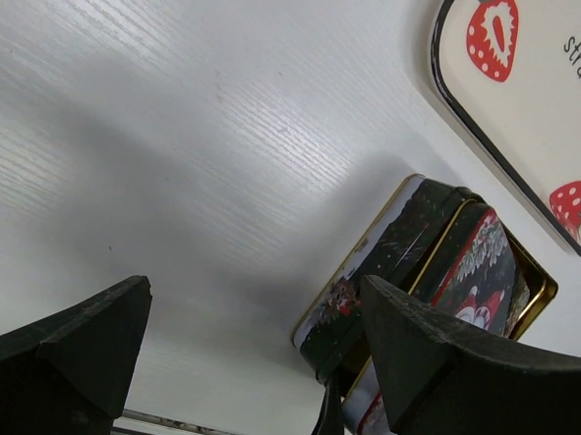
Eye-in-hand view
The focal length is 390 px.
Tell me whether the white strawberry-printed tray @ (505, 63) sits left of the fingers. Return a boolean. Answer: False
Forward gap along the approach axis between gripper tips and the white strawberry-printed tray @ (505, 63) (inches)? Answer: About 7.7 in.
